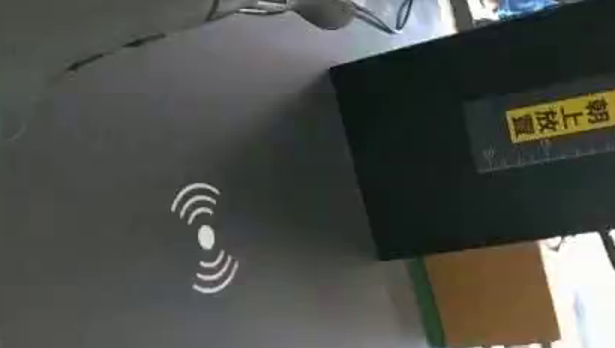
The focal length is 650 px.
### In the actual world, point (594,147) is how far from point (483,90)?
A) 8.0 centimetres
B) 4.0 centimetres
A

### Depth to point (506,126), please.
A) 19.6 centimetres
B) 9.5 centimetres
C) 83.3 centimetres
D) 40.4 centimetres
D

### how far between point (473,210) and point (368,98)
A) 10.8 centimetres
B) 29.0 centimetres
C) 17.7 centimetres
A

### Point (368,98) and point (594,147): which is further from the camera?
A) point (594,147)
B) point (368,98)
B

